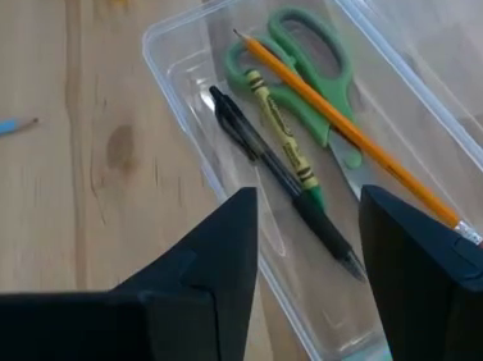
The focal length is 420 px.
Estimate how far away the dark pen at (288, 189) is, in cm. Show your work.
Actual size ≈ 14.4 cm
Opposite edges: (210, 93), (364, 281)
Size in the image = √((364 - 210)² + (281 - 93)²) = 243 px
Distance = focal length × actual size / size in the image = 420 × 14.4 / 243 = 24.9 cm
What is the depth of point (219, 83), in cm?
27.3
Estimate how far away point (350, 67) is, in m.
0.271
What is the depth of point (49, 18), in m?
0.301
